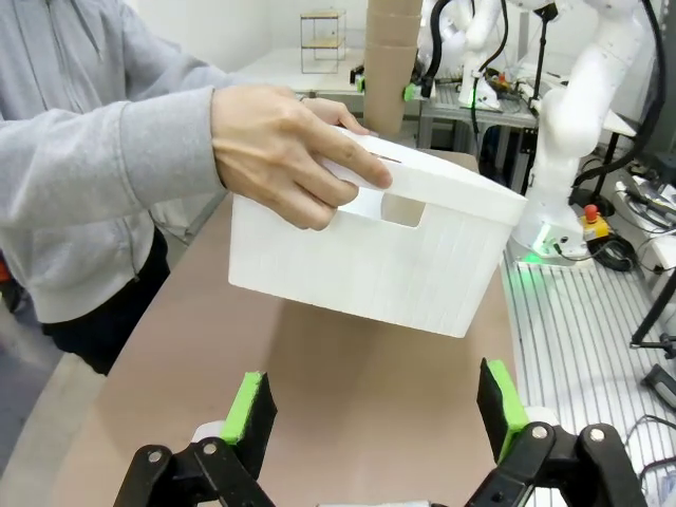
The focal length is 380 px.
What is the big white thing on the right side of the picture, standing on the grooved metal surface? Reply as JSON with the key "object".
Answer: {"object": "robot arm"}
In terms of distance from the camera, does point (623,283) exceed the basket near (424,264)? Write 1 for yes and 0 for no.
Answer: 1
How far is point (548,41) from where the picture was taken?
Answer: 268.2 centimeters
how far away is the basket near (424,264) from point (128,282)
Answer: 57.2 centimeters
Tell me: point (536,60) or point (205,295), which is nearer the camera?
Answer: point (205,295)
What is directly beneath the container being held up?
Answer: A brown tabletop
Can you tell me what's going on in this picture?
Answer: A person in a grey hooded top holds a white bin over a brown tabletop in a robotics workspace, with a gripper's green-tipped black fingers in the foreground.
